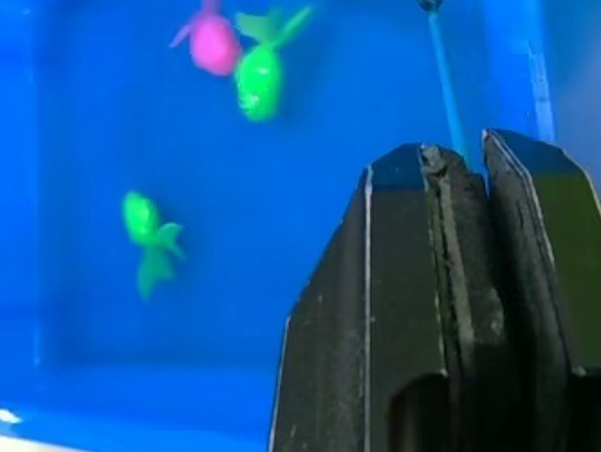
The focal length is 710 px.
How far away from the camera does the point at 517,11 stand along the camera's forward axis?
0.378ft

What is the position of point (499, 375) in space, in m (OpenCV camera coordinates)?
(0.017, 0.013, 0.060)

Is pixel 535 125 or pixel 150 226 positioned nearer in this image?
pixel 535 125

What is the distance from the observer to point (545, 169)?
71 mm

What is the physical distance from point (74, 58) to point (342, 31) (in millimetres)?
166

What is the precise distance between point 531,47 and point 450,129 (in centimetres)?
7.1

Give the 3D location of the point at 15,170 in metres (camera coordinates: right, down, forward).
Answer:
(-0.128, -0.026, 0.335)

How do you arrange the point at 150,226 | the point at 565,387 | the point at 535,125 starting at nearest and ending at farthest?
the point at 565,387 < the point at 535,125 < the point at 150,226

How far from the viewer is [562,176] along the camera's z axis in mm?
70

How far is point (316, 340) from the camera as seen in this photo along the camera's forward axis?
0.063 m

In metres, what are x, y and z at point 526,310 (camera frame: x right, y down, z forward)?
(0.020, 0.007, 0.062)

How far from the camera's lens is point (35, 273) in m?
0.336

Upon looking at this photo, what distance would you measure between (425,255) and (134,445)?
159mm

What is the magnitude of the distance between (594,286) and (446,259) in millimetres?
14

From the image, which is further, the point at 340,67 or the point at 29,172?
the point at 29,172

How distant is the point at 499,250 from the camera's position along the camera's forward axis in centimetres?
7.0

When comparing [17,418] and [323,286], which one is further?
[17,418]

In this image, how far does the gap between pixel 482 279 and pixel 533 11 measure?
0.066m

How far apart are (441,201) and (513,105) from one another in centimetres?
4.8

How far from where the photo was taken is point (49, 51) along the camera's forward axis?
33.7 cm

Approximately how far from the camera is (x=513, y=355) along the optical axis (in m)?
0.061

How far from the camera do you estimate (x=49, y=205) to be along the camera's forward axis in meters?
0.336

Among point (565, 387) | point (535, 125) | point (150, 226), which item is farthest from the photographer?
point (150, 226)
